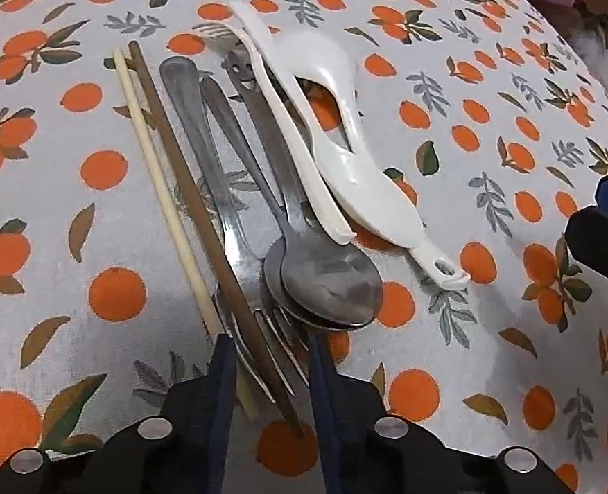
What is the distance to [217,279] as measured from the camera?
0.15m

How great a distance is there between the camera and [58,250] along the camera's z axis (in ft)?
0.47

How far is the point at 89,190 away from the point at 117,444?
0.387ft

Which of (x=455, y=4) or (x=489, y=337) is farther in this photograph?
(x=455, y=4)

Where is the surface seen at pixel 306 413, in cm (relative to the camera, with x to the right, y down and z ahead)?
(0.2, 5.8, 14.0)

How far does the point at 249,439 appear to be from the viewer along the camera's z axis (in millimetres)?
131

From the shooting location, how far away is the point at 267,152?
0.614 ft

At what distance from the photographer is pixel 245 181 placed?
0.18 m

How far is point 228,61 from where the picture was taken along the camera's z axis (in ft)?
0.69

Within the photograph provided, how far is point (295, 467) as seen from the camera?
13.0 centimetres

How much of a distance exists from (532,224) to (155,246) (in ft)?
0.63

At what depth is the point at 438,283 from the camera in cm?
16.3

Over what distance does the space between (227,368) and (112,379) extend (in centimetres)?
5.3

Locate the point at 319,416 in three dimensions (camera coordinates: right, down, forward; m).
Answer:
(0.004, 0.037, 0.089)

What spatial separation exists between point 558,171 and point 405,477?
9.86 inches

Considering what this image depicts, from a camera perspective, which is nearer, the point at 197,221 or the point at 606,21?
the point at 197,221

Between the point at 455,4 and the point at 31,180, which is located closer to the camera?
the point at 31,180
